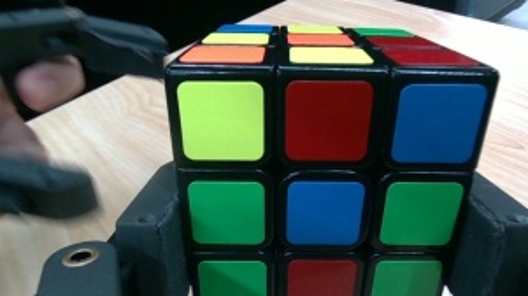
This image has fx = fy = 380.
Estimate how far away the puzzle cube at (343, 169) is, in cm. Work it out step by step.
Physical span ≈ 5.7 cm
Edges: (178, 169), (474, 169)
Span in pixels = 474 - 178 = 296 px
Distance = focal length · physical span / span in pixels = 380 · 5.7 / 296 = 7.3 cm
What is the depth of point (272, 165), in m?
0.074
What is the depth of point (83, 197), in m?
0.124
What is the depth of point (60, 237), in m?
0.290
